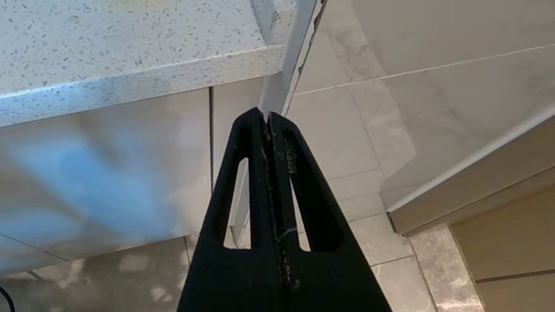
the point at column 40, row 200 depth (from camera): 530 millimetres.
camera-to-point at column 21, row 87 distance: 260 millimetres.
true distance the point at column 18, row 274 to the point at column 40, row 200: 560 millimetres.
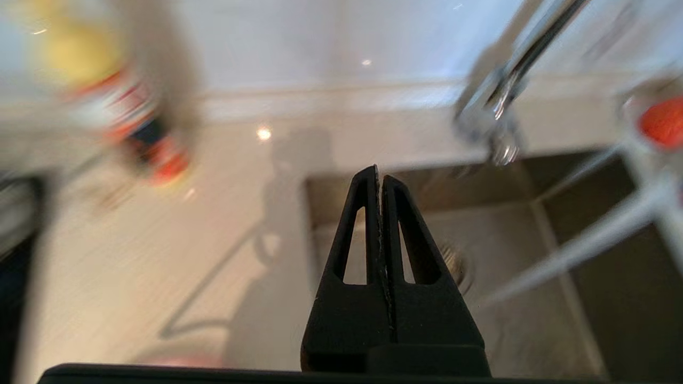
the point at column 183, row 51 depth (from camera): 372 millimetres.
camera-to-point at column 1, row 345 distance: 332 millimetres.
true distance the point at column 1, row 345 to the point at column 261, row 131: 347 millimetres.
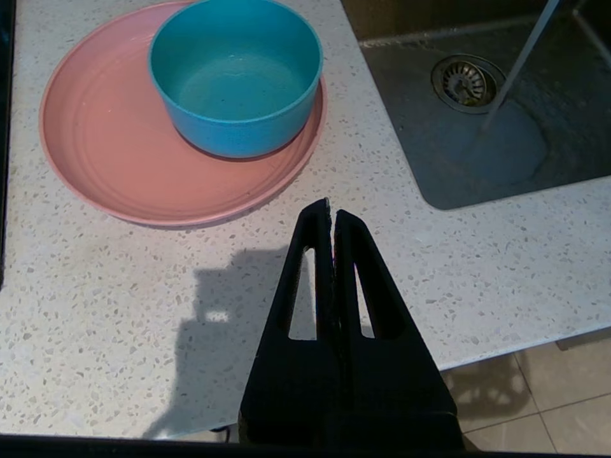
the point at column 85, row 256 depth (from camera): 267 millimetres.
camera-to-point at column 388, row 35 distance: 654 millimetres.
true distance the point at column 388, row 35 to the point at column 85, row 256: 572 millimetres.
